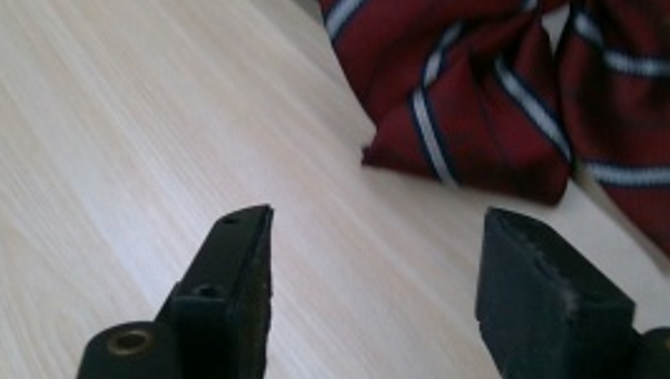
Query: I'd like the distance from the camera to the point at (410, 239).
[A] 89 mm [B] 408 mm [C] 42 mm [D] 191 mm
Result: D
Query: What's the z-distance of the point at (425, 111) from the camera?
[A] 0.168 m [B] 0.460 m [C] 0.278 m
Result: A
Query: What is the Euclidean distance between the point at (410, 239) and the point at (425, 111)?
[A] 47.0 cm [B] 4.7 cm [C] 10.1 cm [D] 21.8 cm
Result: B
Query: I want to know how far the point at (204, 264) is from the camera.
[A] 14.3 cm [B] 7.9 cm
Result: B
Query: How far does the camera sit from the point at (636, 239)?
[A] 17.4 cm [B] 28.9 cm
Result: A
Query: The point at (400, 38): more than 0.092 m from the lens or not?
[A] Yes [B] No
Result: A
